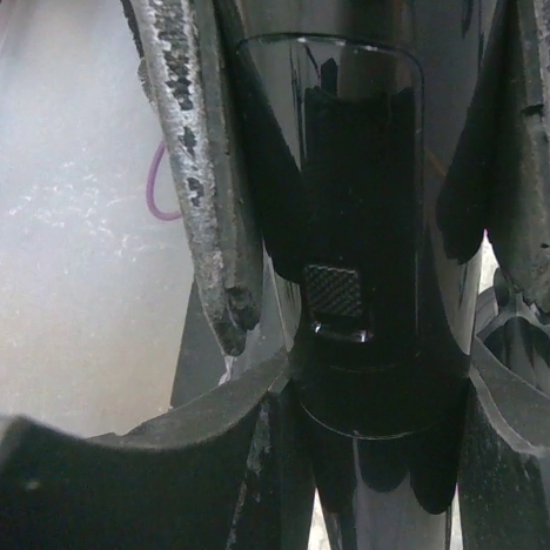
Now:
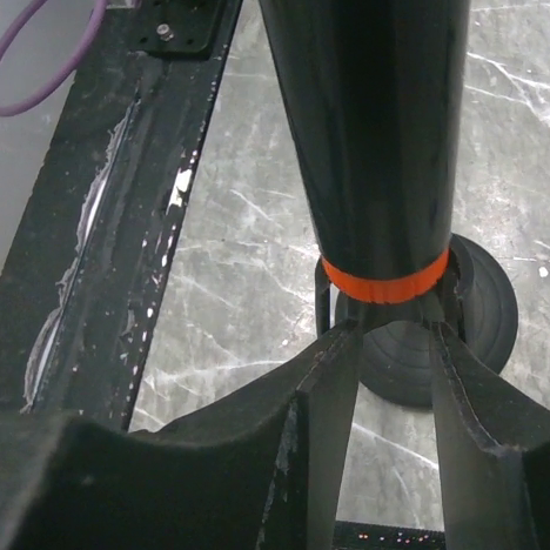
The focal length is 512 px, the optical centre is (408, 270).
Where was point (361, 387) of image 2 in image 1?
hidden
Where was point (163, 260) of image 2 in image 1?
hidden
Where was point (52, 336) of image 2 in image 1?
hidden
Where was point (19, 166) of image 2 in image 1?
[181, 258]
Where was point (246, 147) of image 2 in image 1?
hidden
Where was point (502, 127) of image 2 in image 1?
out of view
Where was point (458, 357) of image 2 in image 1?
on the gripper
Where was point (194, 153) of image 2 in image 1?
hidden
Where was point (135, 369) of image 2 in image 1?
hidden
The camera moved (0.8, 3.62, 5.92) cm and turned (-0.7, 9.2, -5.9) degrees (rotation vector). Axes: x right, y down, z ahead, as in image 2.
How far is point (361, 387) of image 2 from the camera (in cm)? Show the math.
In image 1: hidden, so can't triangulate
Estimated depth ≈ 31.8 cm
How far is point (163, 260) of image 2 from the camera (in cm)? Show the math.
In image 1: hidden, so can't triangulate
Estimated depth ≈ 35.5 cm
